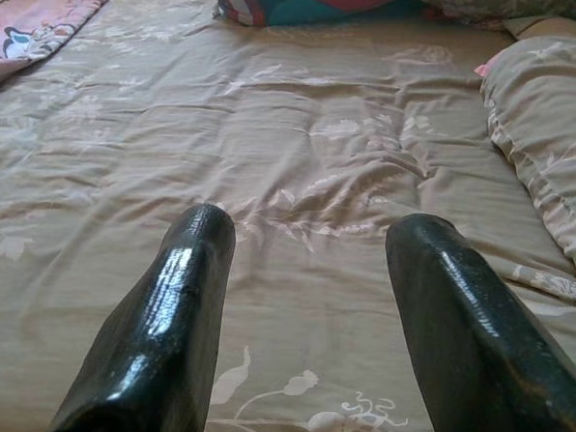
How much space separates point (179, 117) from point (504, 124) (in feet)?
1.524

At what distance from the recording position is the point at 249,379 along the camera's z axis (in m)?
0.308

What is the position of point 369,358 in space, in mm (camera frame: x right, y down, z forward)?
(67, 118, 321)

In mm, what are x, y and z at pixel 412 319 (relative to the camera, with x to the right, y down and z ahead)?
(29, 24, 91)

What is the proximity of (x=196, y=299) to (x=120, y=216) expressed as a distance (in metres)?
0.410

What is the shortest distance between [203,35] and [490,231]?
68.8 centimetres

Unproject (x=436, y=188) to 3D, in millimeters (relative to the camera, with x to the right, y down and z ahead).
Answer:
(184, -34, 480)

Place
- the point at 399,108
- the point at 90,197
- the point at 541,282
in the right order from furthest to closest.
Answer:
the point at 399,108
the point at 90,197
the point at 541,282

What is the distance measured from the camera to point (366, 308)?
0.353m

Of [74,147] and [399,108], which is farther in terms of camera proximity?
[399,108]

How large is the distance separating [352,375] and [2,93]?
70.5 cm

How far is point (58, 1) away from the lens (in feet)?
2.950

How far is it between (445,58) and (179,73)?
0.502 m

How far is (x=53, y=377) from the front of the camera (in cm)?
30.9

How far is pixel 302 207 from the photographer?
44.7cm

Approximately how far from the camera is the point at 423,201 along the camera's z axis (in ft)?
1.523

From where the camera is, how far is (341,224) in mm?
432

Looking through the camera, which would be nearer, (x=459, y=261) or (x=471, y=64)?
(x=459, y=261)

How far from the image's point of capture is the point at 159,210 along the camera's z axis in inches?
17.42

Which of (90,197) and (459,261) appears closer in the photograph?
(459,261)

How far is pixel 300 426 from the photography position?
0.286 m

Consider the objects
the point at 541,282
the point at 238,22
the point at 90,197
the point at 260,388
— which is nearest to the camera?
the point at 260,388

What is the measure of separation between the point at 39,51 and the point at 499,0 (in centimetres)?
90.5
